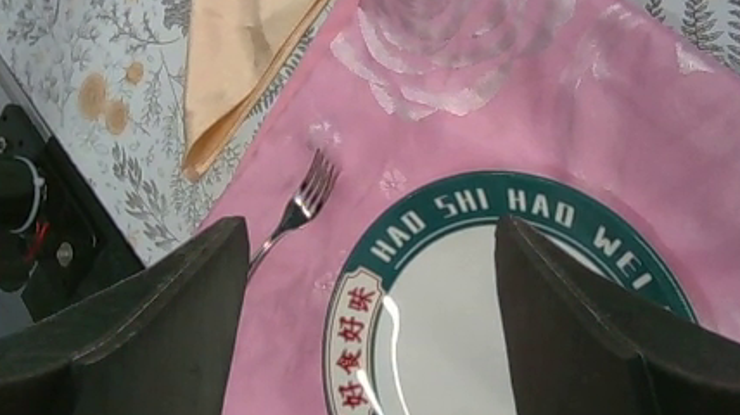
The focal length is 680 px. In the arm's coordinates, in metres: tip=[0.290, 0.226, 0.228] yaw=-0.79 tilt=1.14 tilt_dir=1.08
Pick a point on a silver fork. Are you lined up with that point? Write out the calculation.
Silver fork: at (318, 180)
Where the gripper would land if lowered straight down: (605, 250)
Offset right in the picture ≈ -0.173 m
Offset up in the picture ≈ 0.045 m
Picture right, in the arm's axes = (cos(yaw), sin(yaw)) = (cos(-0.79), sin(-0.79)) = (0.704, -0.710)
Picture up, in the arm's axes = (-sin(yaw), cos(yaw)) = (0.710, 0.704)
Move = offset right × picture right + offset up × picture up = -0.173 × (0.704, -0.710) + 0.045 × (0.710, 0.704) = (-0.090, 0.155) m
Goal = tip + move = (0.290, 0.226) + (-0.090, 0.155) = (0.200, 0.381) m
Length of the move = √((-0.090)² + 0.155²) = 0.179 m
Lined up (within 0.02 m)? 0.179 ≥ 0.02, so no
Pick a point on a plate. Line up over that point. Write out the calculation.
Plate: at (419, 396)
Where the gripper would land if lowered straight down: (605, 250)
Offset right in the picture ≈ -0.104 m
Offset up in the picture ≈ -0.075 m
Picture right, in the arm's axes = (cos(yaw), sin(yaw)) = (cos(-0.79), sin(-0.79)) = (0.704, -0.710)
Picture up, in the arm's axes = (-sin(yaw), cos(yaw)) = (0.710, 0.704)
Move = offset right × picture right + offset up × picture up = -0.104 × (0.704, -0.710) + (-0.075) × (0.710, 0.704) = (-0.126, 0.021) m
Goal = tip + move = (0.290, 0.226) + (-0.126, 0.021) = (0.164, 0.247) m
Length of the move = √((-0.126)² + 0.021²) = 0.128 m
Already lined up (within 0.02 m)? 0.128 ≥ 0.02, so no
